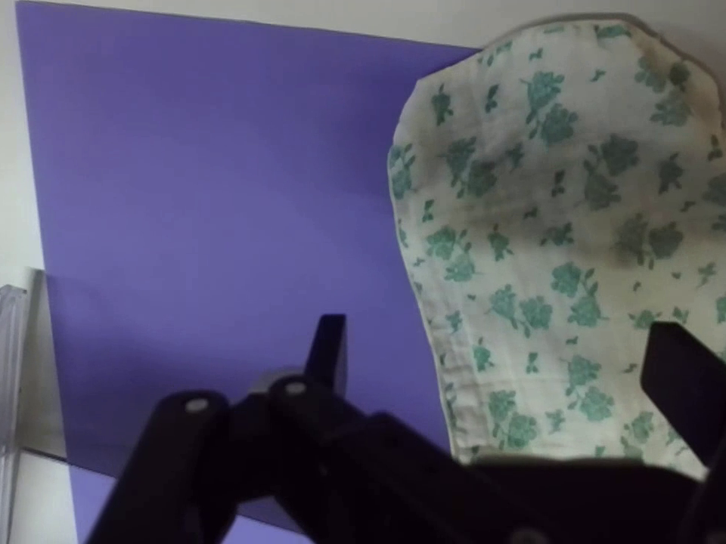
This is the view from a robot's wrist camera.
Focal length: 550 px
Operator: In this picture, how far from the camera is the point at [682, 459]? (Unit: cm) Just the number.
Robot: 24.0
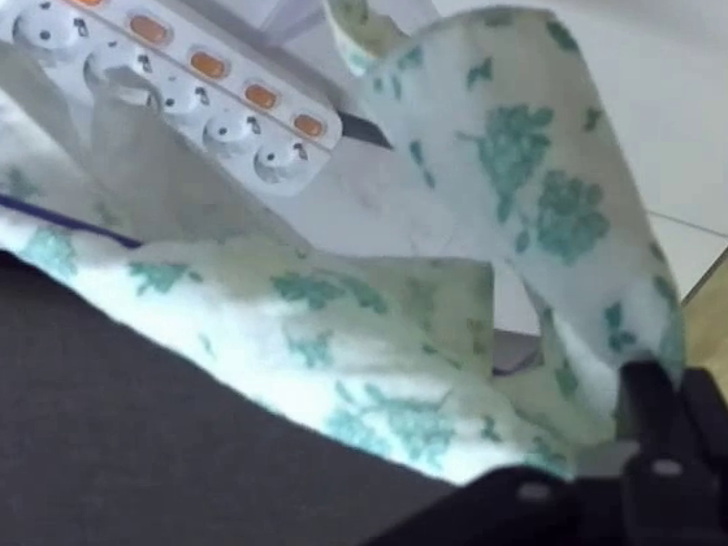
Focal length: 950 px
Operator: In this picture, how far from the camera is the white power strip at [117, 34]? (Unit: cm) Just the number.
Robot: 57.9
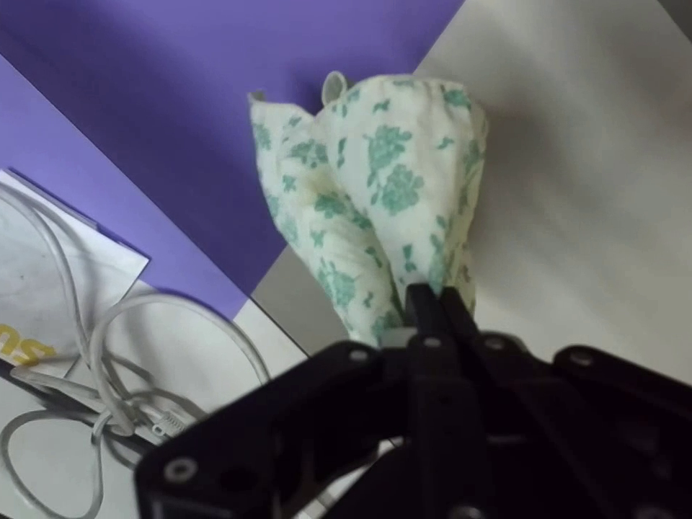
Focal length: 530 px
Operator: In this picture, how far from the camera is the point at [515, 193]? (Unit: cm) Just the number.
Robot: 42.6
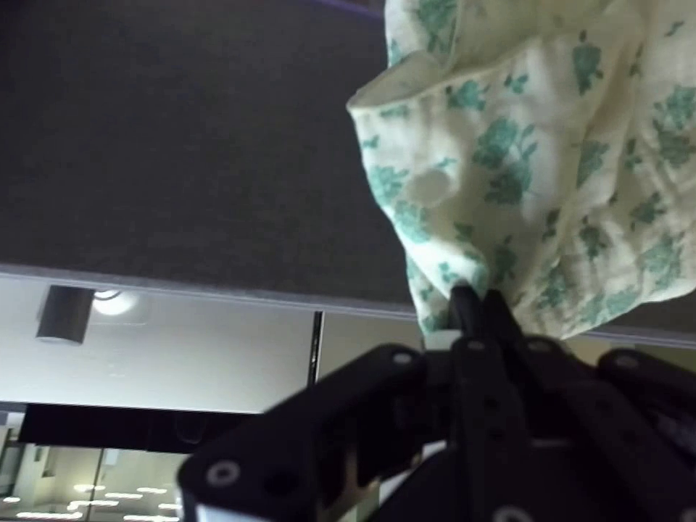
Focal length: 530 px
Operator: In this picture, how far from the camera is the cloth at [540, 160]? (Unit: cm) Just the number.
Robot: 16.1
